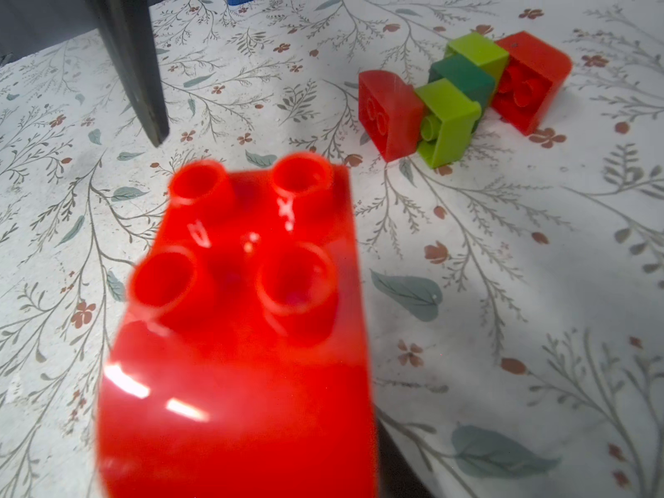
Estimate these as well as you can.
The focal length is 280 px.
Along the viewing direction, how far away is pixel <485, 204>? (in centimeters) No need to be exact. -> ~16 centimeters.
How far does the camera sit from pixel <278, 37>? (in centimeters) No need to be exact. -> ~29 centimeters.
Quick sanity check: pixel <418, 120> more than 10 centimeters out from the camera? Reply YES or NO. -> YES.
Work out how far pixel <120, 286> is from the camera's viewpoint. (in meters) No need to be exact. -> ~0.15 meters.
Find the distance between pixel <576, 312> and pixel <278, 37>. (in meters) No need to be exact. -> ~0.33 meters.
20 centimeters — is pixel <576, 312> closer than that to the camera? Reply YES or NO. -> YES.
